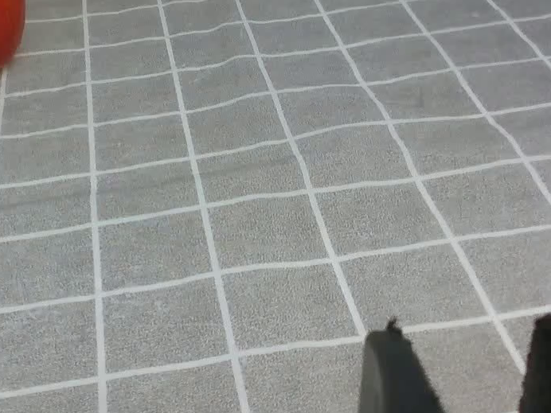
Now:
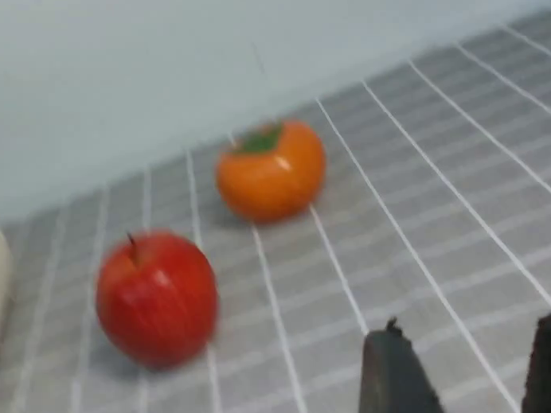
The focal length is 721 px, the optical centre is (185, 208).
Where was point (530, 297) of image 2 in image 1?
[346, 79]
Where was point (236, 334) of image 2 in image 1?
[38, 65]
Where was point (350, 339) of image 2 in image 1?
[158, 85]
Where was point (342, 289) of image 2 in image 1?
[163, 40]
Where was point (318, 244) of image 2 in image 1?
out of view
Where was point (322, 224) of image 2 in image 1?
out of view
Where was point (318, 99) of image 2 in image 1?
out of view
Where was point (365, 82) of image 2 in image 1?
out of view
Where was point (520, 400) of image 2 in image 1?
[312, 165]
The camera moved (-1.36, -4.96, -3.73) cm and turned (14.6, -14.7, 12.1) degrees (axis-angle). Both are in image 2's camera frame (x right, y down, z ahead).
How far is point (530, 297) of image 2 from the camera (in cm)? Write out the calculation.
Match in image 1: (346, 79)
Lens distortion: small
Corrected for the turn = (346, 79) rotated by (-14.6, 14.7, -12.1) degrees = (537, 207)
Parallax in y = 207 - 297 = -90 px
Pixels from centre = 207 - 208 = -1 px
Depth = (focal length × move down - pixels from centre × move ahead) / parallax = (721 × (-4.96) - (-1) × (-3.73)) / (-90) = (-3576.16 - 3.73) / (-90) = -3579.89 / (-90) = 39.8 cm
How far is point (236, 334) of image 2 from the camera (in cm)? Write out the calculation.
Match in image 1: (38, 65)
Lens distortion: small
Corrected for the turn = (38, 65) rotated by (-14.6, 14.7, -12.1) degrees = (219, 265)
Parallax in y = 265 - 334 = -69 px
Pixels from centre = 265 - 208 = 57 px
Depth = (focal length × move down - pixels from centre × move ahead) / parallax = (721 × (-4.96) - 57 × (-3.73)) / (-69) = (-3576.16 - (-212.61)) / (-69) = -3363.55 / (-69) = 48.7 cm
